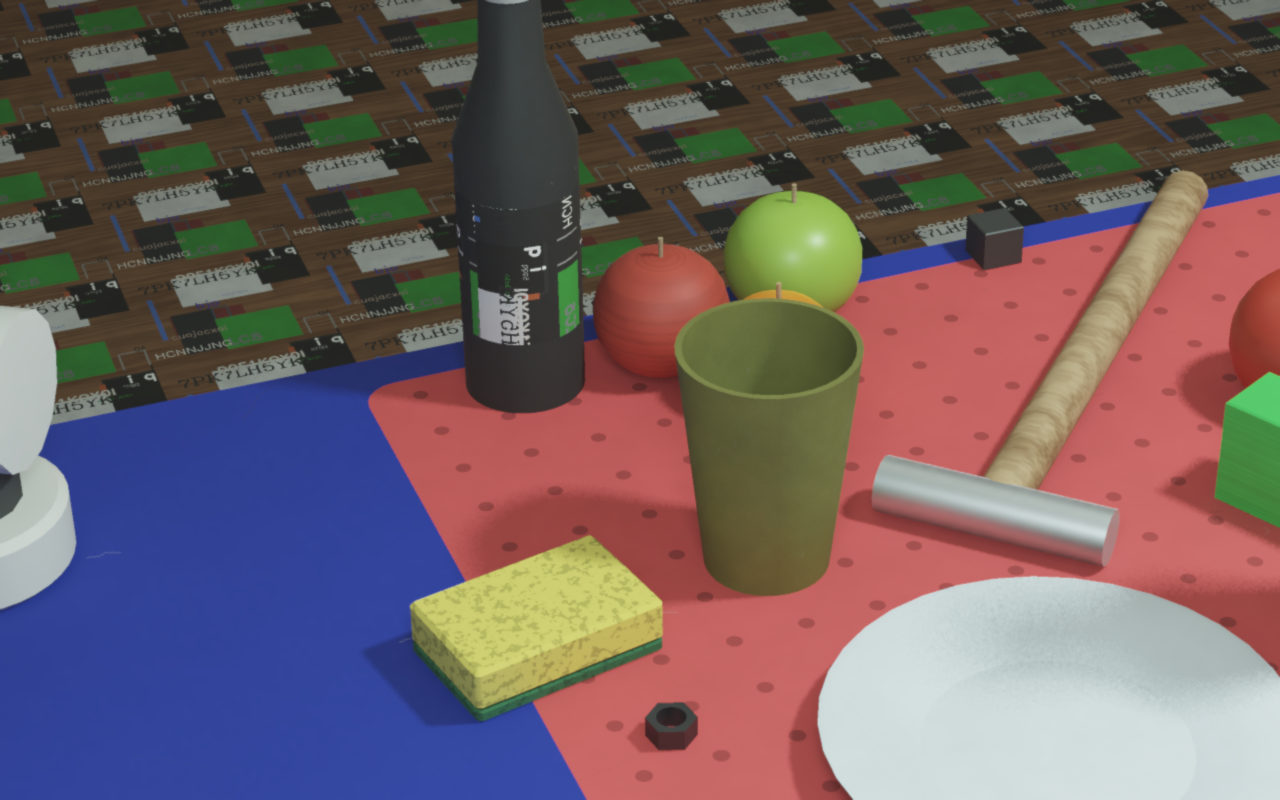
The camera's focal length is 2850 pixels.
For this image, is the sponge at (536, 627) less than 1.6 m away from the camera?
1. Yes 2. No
1. Yes
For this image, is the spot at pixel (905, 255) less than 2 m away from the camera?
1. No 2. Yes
2. Yes
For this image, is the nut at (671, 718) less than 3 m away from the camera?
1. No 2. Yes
2. Yes
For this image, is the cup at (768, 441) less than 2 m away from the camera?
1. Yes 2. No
1. Yes
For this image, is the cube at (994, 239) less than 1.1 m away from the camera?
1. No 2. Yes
1. No
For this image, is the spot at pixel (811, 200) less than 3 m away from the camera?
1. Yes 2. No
1. Yes
